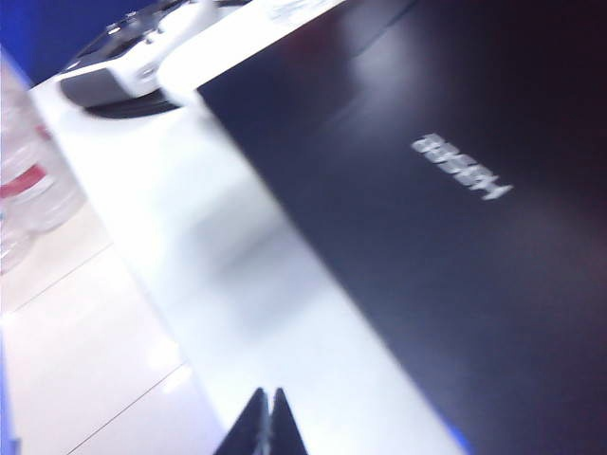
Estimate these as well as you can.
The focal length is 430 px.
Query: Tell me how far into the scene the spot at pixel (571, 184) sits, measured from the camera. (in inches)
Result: 6.7 in or so.
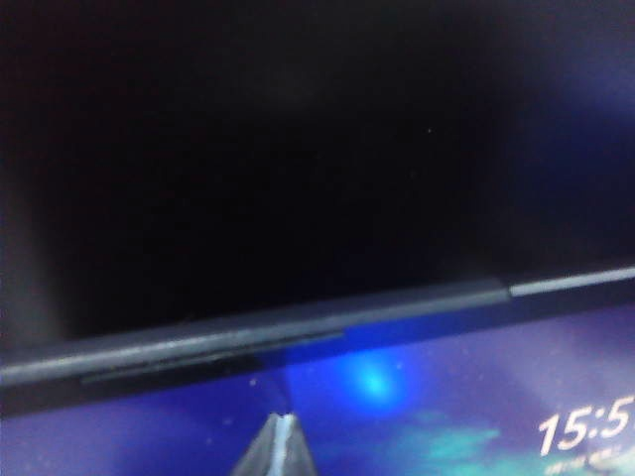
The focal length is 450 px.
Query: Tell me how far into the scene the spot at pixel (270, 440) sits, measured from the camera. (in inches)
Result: 3.3 in or so.
